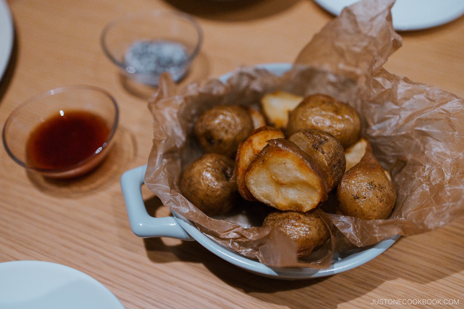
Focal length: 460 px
Input: Need depth of the glass dipping bowl near (53, 111) from the camera. (Unit: cm) Answer in JSON.
Output: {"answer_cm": 34.8}
Input: I'd like the distance from the camera to the golden brown fried potato near (285, 177). (Unit: cm) Answer in JSON.
Output: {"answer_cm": 24.8}
Input: Pick the farther one: the brown dipping sauce near (65, 140) or the small glass bowl of seasoning near (152, 44). Answer in JSON.
Output: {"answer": "small glass bowl of seasoning"}
Input: Identify the one closer to the camera: the surface at (423, 196) or the surface at (359, 13). Answer in JSON.
Output: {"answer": "surface at (423, 196)"}
Input: Distance of the surface at (452, 71) from the lens? (Unit: cm) Answer in JSON.
Output: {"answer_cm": 38.4}
Input: Where along the depth axis is the surface at (37, 119), counting from the camera? (Unit: cm) Answer in JSON.
Output: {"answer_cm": 34.2}
